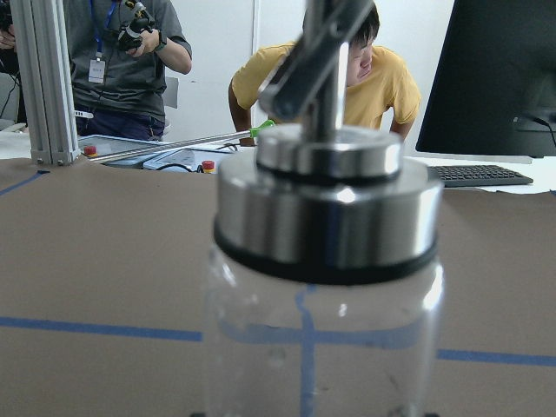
The depth of point (x=102, y=391) is 0.23 m.
Judging by eye, point (x=384, y=69) is 1.26 m from the camera.
Measured from the camera, point (x=79, y=274) is 0.35 m away.
Of the pair point (x=538, y=30) and point (x=319, y=129), the one farther out is point (x=538, y=30).
